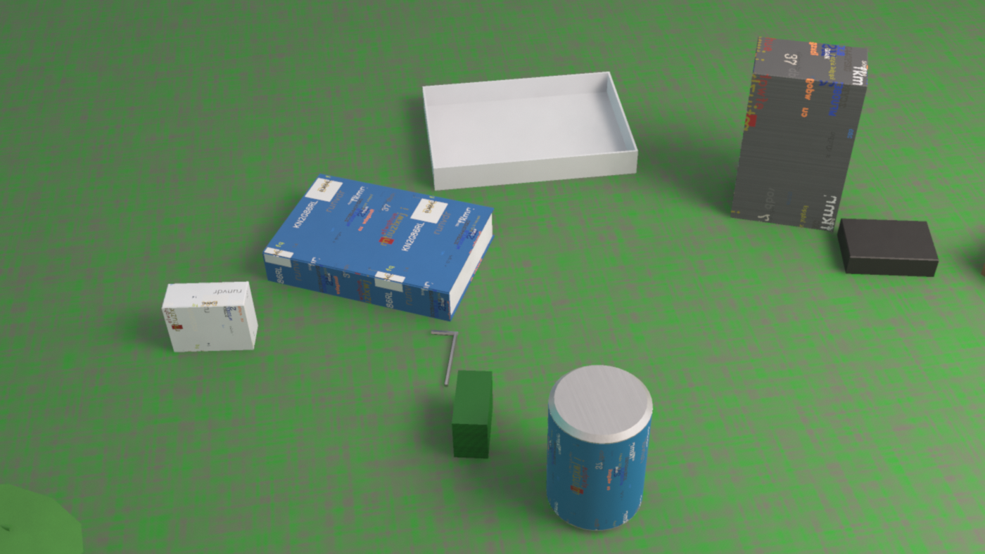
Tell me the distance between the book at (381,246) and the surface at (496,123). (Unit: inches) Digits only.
10.4
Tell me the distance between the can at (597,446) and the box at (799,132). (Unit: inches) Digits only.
16.3
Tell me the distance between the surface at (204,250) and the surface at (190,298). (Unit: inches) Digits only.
5.5
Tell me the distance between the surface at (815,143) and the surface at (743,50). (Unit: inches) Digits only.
13.5
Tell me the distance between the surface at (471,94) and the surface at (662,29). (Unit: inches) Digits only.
11.0
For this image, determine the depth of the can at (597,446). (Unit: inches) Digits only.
31.5
